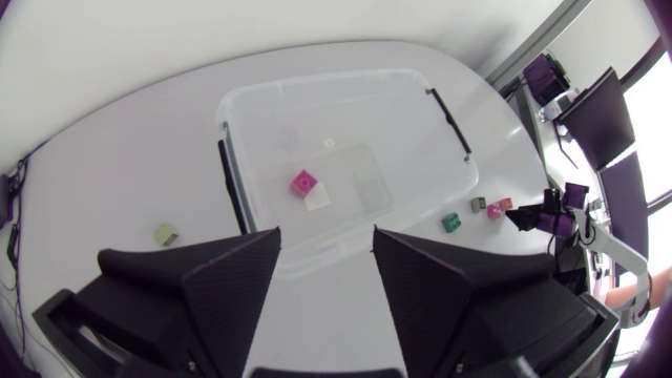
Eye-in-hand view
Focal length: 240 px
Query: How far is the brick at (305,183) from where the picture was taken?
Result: 37.3 centimeters
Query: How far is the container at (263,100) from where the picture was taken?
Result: 25.0 centimeters
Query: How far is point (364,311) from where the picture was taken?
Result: 33.7 centimeters
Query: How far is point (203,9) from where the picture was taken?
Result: 31.8 centimeters
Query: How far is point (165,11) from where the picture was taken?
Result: 27.2 centimeters
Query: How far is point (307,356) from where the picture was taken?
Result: 28.8 centimeters
